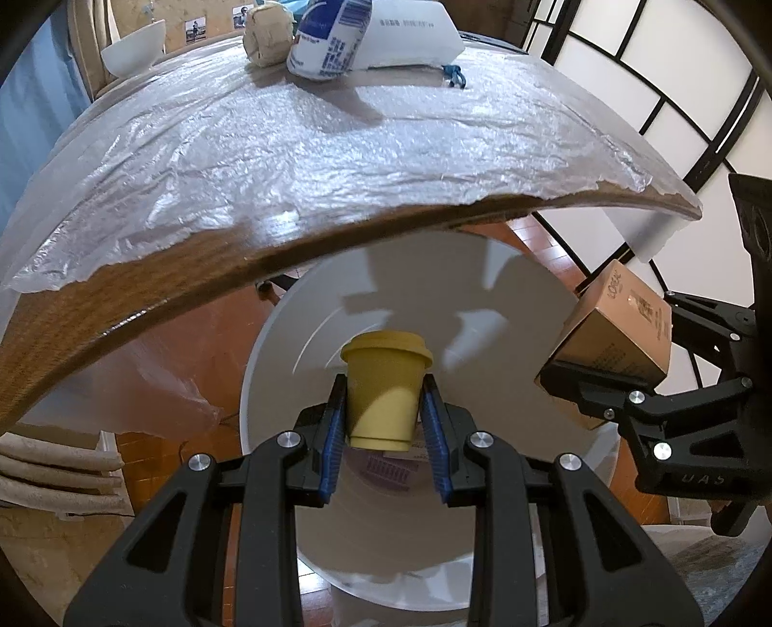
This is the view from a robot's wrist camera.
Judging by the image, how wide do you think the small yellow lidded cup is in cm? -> 3cm.
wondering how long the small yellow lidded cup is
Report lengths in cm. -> 4cm.
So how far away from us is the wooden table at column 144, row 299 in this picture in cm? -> 6cm.
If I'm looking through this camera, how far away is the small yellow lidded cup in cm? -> 10cm.
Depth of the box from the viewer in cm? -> 9cm.
